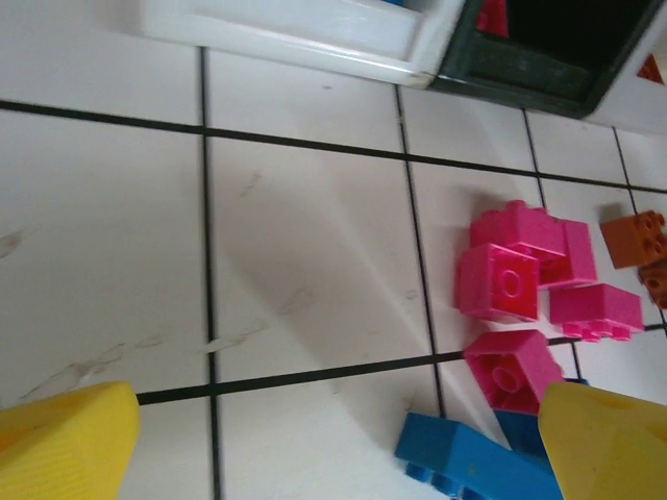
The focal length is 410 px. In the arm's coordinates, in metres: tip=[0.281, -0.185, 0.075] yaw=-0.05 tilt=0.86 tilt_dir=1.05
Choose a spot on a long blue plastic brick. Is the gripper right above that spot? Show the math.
Long blue plastic brick: pixel (448, 455)
Where the gripper would land: (252, 390)
Error right in the image ~ 0.064 m
Error up in the image ~ -0.023 m
Image right, in the arm's axes = (cos(yaw), sin(yaw)) = (cos(-0.05), sin(-0.05)) = (0.999, -0.050)
Image up, in the arm's axes = (-sin(yaw), cos(yaw)) = (0.050, 0.999)
Move = error right * image right + error up * image up = 0.064 * (0.999, -0.050) + (-0.023) * (0.050, 0.999) = (0.063, -0.026) m
Goal = tip + move = (0.281, -0.185) + (0.063, -0.026) = (0.344, -0.211) m
Distance to move = sqrt(0.063**2 + (-0.026)**2) = 0.068 m
Lined up (within 0.02 m)? 0.068 >= 0.02, so no
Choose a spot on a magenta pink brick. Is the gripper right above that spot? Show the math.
Magenta pink brick: pixel (496, 276)
Where the gripper would land: (252, 390)
Error right in the image ~ 0.107 m
Error up in the image ~ 0.048 m
Image right, in the arm's axes = (cos(yaw), sin(yaw)) = (cos(-0.05), sin(-0.05)) = (0.999, -0.050)
Image up, in the arm's axes = (-sin(yaw), cos(yaw)) = (0.050, 0.999)
Move = error right * image right + error up * image up = 0.107 * (0.999, -0.050) + 0.048 * (0.050, 0.999) = (0.109, 0.043) m
Goal = tip + move = (0.281, -0.185) + (0.109, 0.043) = (0.390, -0.142) m
Distance to move = sqrt(0.109**2 + 0.043**2) = 0.117 m
Lined up (within 0.02 m)? 0.117 >= 0.02, so no
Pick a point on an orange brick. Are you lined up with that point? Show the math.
Orange brick: pixel (636, 240)
Where the gripper would land: (252, 390)
Error right in the image ~ 0.232 m
Error up in the image ~ 0.085 m
Image right, in the arm's axes = (cos(yaw), sin(yaw)) = (cos(-0.05), sin(-0.05)) = (0.999, -0.050)
Image up, in the arm's axes = (-sin(yaw), cos(yaw)) = (0.050, 0.999)
Move = error right * image right + error up * image up = 0.232 * (0.999, -0.050) + 0.085 * (0.050, 0.999) = (0.236, 0.073) m
Goal = tip + move = (0.281, -0.185) + (0.236, 0.073) = (0.517, -0.112) m
Distance to move = sqrt(0.236**2 + 0.073**2) = 0.247 m
Lined up (within 0.02 m)? 0.247 >= 0.02, so no
